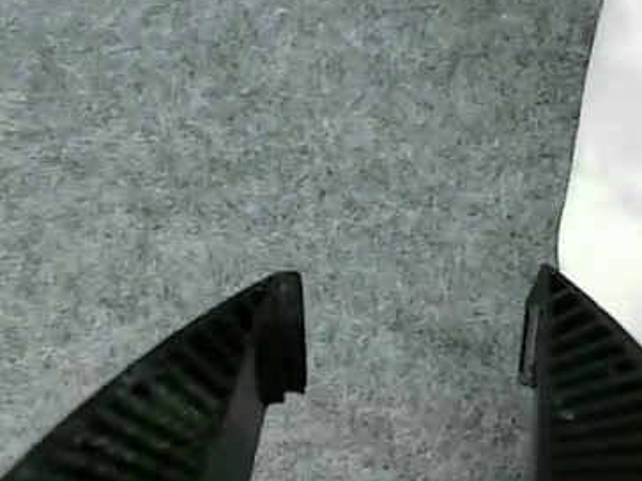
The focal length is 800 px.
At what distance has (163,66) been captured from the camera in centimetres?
19.5

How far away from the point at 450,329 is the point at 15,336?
0.364 ft

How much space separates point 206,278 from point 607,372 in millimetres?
121

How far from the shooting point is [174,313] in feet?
0.68

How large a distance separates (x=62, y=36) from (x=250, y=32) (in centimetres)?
4.6

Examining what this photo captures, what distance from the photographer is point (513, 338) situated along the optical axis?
20.8 centimetres

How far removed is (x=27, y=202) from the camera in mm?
202

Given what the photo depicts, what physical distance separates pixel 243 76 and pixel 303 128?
0.02 meters

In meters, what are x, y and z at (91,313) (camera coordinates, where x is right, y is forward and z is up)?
(-0.058, 0.208, -0.018)

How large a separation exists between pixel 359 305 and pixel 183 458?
0.385 ft

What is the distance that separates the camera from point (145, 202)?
202mm

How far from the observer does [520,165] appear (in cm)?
19.9

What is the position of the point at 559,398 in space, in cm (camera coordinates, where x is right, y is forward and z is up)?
(2.9, 10.0, -1.9)

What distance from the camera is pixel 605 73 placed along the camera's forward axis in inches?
7.60

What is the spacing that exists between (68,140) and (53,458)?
123 mm

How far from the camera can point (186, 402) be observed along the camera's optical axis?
0.10 m

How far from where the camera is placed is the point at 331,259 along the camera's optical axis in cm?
20.4

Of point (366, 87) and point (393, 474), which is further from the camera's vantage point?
point (393, 474)

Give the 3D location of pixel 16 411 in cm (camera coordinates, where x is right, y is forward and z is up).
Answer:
(-7.8, 21.3, -4.3)

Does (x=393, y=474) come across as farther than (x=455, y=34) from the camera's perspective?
Yes
